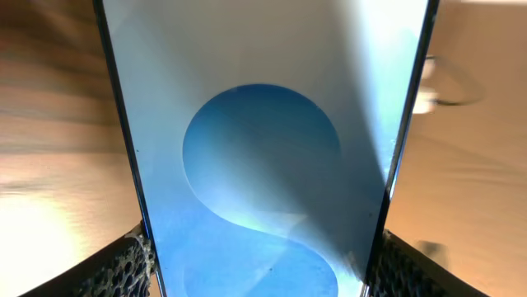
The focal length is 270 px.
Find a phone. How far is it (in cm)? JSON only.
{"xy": [266, 86], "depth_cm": 6.9}
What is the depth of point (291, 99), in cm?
7.0
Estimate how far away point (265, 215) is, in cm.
8.4
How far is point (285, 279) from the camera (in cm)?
9.4
